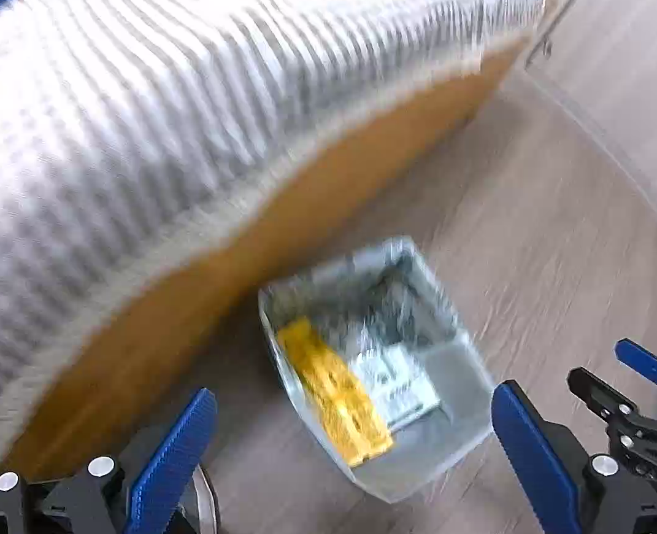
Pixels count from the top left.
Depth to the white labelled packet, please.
20.4 inches
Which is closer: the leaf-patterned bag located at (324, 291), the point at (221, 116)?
Not in the image
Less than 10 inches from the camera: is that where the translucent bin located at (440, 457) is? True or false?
False
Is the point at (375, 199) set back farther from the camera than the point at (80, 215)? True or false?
True
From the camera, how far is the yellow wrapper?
19.8 inches
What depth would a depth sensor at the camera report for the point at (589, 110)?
38.1 inches
